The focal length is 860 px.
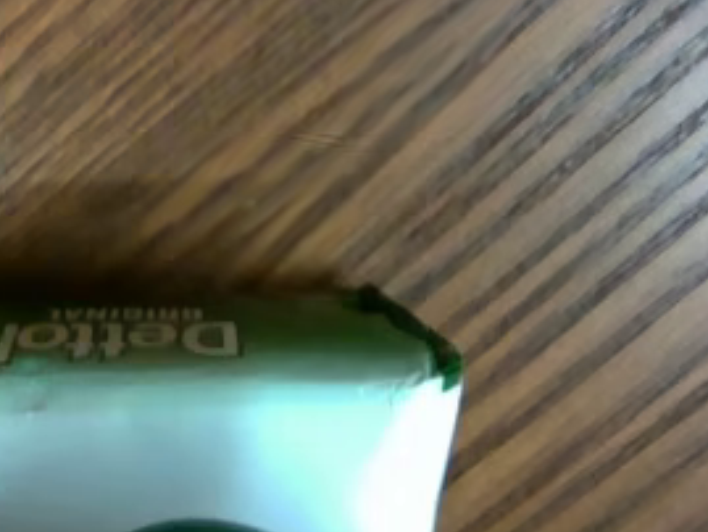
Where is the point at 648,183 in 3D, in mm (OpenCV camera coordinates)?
(29, -8, 95)

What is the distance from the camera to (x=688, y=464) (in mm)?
106

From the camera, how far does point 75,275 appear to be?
0.086 meters

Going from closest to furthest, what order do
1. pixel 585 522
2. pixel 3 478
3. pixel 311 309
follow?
1. pixel 3 478
2. pixel 311 309
3. pixel 585 522

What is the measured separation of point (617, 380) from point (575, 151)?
0.026m

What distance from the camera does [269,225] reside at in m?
0.089

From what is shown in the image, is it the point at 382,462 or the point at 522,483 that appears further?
the point at 522,483

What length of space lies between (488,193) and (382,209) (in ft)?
0.035

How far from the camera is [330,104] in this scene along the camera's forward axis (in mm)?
86

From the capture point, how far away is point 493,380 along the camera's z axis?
0.323 ft

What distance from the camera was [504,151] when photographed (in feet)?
0.298

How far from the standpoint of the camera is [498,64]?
88 mm

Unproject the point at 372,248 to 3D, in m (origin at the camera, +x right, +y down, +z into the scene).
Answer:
(0.002, -0.002, 0.091)

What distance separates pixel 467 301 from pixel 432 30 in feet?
0.093

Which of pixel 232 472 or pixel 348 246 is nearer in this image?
pixel 232 472

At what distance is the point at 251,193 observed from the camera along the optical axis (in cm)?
8.7

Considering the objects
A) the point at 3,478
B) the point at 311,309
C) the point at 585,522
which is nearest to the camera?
the point at 3,478

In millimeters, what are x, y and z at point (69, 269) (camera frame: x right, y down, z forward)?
(-30, 0, 86)

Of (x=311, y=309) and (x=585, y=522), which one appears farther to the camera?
(x=585, y=522)

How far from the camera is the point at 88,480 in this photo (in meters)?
0.063

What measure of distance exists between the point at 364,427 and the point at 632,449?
0.048 metres
